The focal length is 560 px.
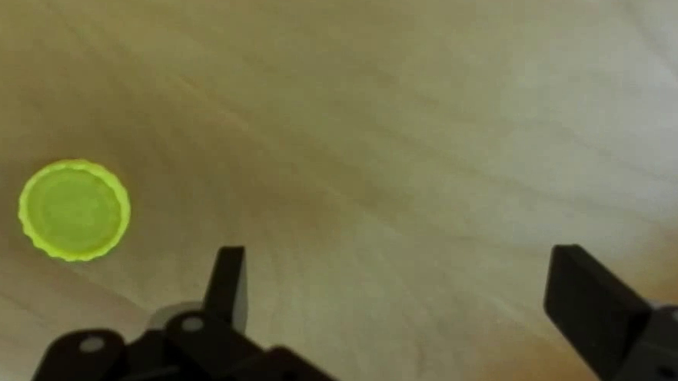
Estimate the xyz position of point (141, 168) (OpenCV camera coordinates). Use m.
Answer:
(-0.062, -0.007, 0.172)

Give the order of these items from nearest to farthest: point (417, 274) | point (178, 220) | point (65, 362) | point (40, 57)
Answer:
point (65, 362) < point (40, 57) < point (178, 220) < point (417, 274)

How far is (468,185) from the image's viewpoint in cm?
19.4

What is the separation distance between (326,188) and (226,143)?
0.036 meters

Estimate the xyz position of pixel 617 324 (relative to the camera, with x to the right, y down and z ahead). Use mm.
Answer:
(62, 30, 132)

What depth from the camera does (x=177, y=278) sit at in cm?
18.6

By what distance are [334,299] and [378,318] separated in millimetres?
18

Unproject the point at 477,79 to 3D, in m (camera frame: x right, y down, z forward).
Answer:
(0.044, -0.035, 0.183)

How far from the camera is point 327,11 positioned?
6.61 inches

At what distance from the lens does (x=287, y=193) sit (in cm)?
18.4

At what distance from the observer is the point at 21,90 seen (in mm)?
159

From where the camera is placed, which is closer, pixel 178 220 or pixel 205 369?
pixel 205 369

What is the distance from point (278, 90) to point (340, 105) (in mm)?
20

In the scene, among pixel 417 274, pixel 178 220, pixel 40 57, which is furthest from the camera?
pixel 417 274

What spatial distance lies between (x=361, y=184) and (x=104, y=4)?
95mm

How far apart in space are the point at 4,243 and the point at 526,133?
0.567ft

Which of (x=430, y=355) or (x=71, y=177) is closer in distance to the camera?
(x=71, y=177)

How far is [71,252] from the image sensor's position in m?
0.171

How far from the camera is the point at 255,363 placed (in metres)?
0.094

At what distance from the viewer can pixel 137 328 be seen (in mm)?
189

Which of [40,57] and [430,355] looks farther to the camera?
[430,355]

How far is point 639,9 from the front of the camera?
0.185 m

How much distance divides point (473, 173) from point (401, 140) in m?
0.028
